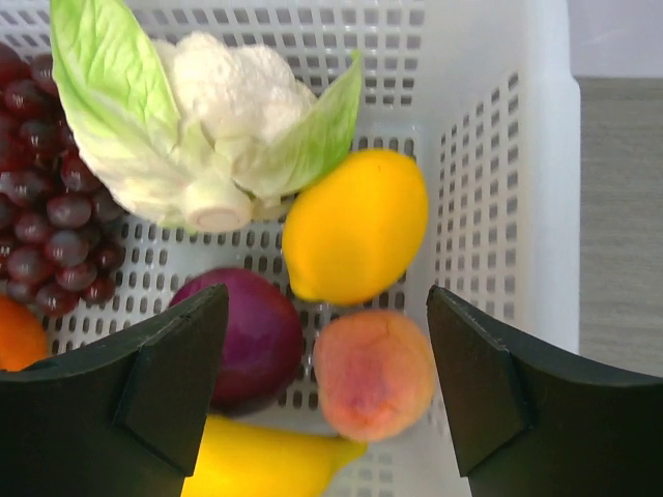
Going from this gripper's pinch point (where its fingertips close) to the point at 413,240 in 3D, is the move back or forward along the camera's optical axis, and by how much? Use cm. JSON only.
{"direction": "forward", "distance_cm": 4.5}

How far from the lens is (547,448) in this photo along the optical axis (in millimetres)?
68

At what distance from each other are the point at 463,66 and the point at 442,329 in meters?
0.14

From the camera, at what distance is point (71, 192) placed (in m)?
0.21

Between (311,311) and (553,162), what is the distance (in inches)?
5.95

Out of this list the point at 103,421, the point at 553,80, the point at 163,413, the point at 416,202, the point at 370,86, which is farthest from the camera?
the point at 370,86

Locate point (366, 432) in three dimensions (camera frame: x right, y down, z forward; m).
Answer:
(0.015, 0.081, 0.177)

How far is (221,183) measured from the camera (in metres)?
0.17

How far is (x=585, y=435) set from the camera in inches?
2.29

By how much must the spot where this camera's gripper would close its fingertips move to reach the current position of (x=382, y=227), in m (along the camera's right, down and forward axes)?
(0.025, -0.027, 0.036)

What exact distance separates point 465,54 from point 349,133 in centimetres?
6.7

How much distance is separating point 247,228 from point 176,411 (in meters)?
0.16

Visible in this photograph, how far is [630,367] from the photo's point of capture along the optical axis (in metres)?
0.23

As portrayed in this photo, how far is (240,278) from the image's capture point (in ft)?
0.68

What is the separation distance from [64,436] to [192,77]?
14.5 centimetres

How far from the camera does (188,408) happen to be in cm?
11.0

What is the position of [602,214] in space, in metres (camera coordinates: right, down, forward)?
(0.162, -0.020, 0.242)

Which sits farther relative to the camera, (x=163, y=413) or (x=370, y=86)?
(x=370, y=86)

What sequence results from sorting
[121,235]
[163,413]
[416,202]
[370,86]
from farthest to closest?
[121,235] → [370,86] → [416,202] → [163,413]

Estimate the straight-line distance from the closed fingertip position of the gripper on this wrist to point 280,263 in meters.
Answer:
0.11

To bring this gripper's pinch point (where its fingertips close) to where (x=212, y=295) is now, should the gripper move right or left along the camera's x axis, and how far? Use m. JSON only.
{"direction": "left", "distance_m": 0.036}

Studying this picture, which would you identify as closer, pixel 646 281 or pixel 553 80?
pixel 553 80

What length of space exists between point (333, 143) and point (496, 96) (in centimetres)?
7.7

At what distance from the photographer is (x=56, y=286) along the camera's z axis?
0.22 metres

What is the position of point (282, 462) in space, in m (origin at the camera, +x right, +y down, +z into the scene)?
(-0.021, 0.087, 0.164)

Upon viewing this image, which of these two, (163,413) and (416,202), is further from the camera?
(416,202)

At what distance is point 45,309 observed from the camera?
0.714 ft
